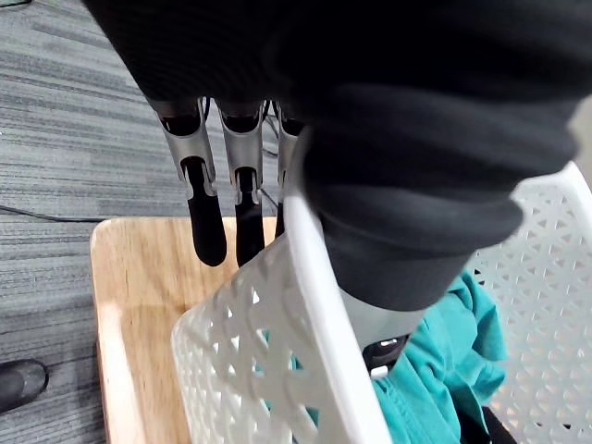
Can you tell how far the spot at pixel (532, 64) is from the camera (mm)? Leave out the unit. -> 36
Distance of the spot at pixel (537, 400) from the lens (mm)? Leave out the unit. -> 214
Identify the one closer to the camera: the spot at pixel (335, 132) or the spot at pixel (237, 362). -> spot at pixel (335, 132)
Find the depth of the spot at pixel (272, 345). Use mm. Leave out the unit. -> 64
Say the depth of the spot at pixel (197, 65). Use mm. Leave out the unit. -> 61
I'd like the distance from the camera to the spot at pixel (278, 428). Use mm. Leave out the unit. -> 63
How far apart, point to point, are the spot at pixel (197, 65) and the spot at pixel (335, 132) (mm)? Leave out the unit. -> 39
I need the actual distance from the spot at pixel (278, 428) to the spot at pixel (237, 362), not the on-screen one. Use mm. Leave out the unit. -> 20
